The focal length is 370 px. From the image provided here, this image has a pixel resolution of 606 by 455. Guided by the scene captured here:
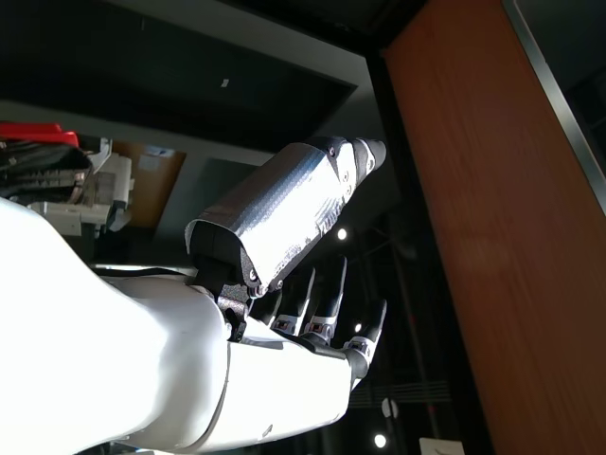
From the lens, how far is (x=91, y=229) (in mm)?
4084

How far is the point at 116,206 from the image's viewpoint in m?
3.736

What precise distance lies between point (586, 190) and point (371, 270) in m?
4.496

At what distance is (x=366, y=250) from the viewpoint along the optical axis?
4.936 m

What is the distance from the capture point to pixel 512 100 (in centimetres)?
56.8

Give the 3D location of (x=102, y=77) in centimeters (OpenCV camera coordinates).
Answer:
(-131.8, -99.2, 238.3)

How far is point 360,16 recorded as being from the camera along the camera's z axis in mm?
812

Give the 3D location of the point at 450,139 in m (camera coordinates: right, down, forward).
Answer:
(0.264, -0.166, 0.678)

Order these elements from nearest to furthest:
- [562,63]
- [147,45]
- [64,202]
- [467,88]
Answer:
[467,88] < [64,202] < [147,45] < [562,63]

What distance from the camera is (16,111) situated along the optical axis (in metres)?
2.456

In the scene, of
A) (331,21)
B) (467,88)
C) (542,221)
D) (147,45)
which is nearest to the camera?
(542,221)

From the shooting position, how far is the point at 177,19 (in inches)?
78.97

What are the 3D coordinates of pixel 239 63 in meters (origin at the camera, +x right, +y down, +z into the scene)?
(-0.430, -1.074, 2.374)

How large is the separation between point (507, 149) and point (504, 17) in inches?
8.53

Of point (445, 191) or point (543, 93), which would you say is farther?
point (445, 191)

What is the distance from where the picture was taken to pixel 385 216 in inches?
185.35

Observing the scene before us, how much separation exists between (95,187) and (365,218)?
3.044 m

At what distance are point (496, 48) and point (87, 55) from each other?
2.420 m

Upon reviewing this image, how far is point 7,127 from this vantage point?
1133mm

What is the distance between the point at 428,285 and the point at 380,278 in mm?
4193

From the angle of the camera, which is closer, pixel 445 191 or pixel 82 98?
pixel 445 191

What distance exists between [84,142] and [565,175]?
3145 millimetres

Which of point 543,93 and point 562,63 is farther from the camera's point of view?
point 562,63
